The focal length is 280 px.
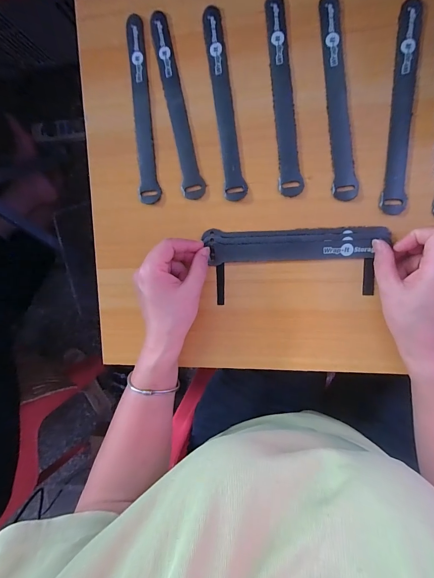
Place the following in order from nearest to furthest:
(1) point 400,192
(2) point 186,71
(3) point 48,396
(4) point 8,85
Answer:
(1) point 400,192 < (2) point 186,71 < (3) point 48,396 < (4) point 8,85

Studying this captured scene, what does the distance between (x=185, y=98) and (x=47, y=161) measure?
2.330ft

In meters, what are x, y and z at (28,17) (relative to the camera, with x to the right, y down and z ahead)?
(-0.511, -0.744, 0.808)

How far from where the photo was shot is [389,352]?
28.9 centimetres

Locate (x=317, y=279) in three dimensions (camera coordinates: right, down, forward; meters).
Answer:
(0.114, -0.010, 0.314)

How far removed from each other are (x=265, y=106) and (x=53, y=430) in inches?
51.53

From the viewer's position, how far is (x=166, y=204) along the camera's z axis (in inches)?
13.29

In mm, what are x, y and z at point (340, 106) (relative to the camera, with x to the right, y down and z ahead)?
(130, -190, 290)

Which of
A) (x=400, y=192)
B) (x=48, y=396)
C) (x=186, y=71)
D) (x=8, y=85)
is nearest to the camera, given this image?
(x=400, y=192)

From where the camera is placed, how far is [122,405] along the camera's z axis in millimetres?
323

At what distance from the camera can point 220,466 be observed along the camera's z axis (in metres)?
0.220

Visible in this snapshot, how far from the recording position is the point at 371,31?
0.922ft

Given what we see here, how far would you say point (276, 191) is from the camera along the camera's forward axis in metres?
0.309

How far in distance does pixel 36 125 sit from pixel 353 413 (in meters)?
1.170

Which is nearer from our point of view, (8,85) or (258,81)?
(258,81)

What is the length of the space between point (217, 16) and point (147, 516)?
476mm

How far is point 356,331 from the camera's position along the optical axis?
306 millimetres

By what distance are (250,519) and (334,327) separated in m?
0.201

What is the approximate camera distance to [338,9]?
0.285 meters

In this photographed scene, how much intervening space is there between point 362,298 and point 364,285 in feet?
0.049

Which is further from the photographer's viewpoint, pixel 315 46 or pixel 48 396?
pixel 48 396

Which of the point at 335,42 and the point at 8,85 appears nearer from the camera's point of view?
the point at 335,42

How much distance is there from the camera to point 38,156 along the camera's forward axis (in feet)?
2.683
